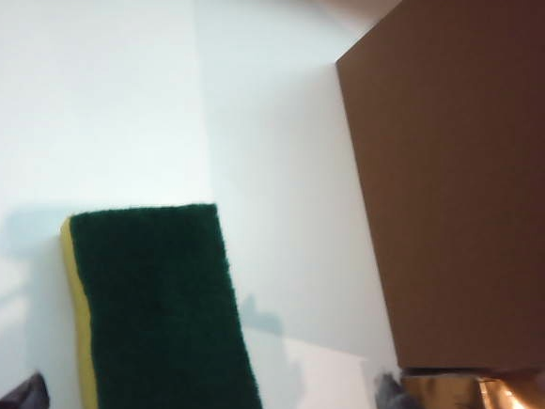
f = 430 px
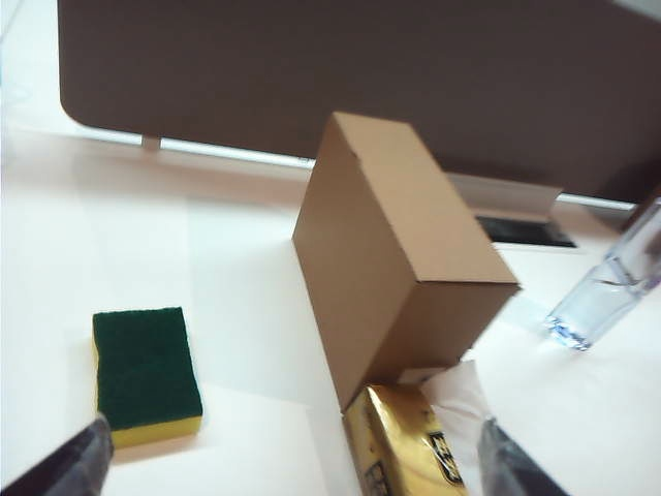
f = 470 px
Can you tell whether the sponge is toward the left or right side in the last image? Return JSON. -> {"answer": "left"}
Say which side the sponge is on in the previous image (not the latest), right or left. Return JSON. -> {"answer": "left"}
